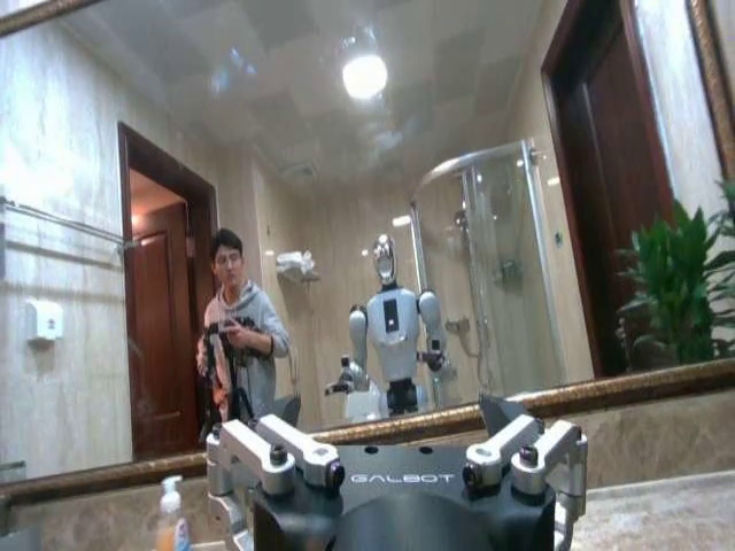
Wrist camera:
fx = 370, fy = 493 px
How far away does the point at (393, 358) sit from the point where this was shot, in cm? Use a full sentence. In this image, the depth of the point at (393, 358) is roughly 162.3 cm.
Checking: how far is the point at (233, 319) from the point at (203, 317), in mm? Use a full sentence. The distance of the point at (233, 319) from the point at (203, 317) is about 400 mm.
